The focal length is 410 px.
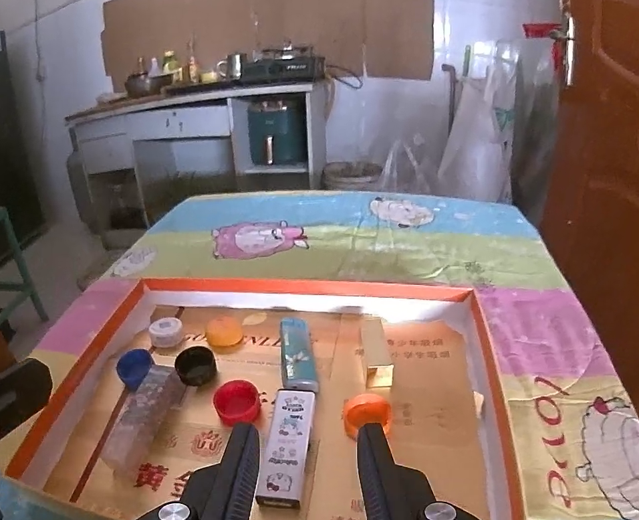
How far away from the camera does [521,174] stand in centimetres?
146.8

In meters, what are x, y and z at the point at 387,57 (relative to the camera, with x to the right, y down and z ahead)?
(0.330, -1.011, 1.851)

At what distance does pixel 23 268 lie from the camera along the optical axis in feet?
4.479

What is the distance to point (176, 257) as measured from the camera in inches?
18.64

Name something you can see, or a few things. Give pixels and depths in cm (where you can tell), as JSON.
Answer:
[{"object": "table", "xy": [553, 338], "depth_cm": 31.8}, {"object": "red cap", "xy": [237, 401], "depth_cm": 25.9}, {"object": "orange cap", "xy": [367, 413]}, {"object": "white printed lighter", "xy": [287, 448], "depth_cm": 21.7}, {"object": "teal lighter", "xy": [299, 361], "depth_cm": 27.8}, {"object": "shallow cardboard tray", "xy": [490, 380], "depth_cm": 24.8}]

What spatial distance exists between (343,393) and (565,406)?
167 mm

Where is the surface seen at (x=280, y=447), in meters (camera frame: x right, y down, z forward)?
(-0.022, 0.106, 0.218)

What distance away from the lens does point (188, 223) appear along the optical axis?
0.566 metres

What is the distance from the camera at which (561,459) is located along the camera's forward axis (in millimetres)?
211

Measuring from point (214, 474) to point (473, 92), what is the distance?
1600 millimetres

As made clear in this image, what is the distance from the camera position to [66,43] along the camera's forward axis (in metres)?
1.971

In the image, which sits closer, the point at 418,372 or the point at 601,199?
the point at 418,372

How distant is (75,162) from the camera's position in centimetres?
201.7

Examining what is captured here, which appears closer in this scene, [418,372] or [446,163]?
[418,372]

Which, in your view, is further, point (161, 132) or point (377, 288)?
point (161, 132)

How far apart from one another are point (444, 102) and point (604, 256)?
56.32 inches

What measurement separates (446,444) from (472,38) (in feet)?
6.771

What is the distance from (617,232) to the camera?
2.048 feet
